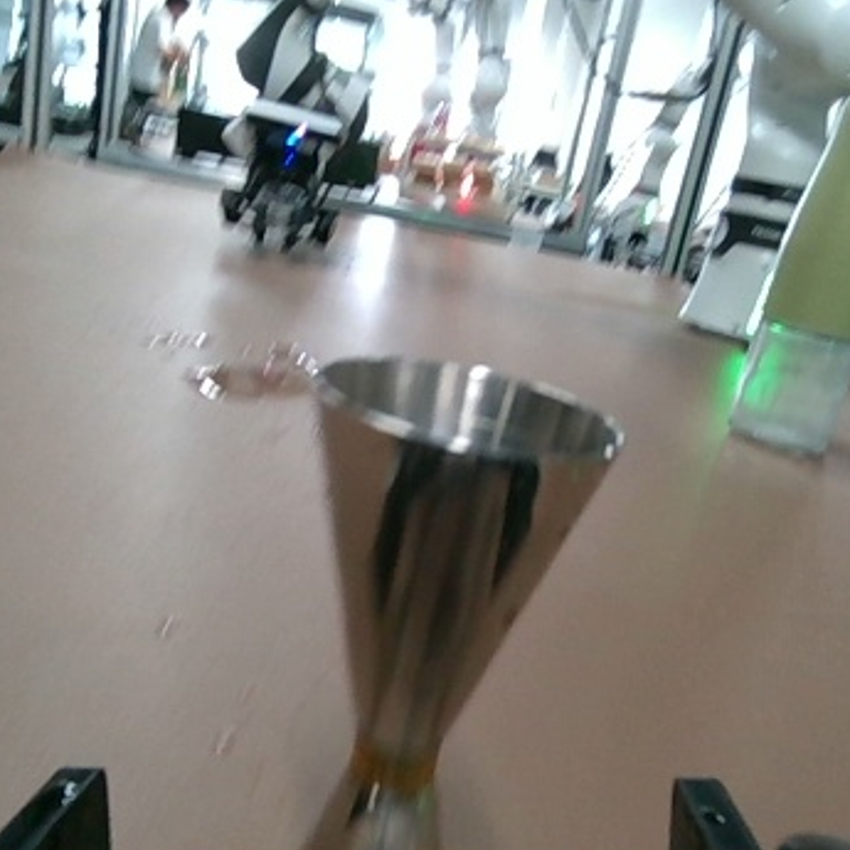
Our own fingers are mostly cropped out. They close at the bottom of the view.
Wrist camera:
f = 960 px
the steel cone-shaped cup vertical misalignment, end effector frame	6.4 cm up.
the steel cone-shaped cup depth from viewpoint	12.6 cm.
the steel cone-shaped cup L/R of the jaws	Right.
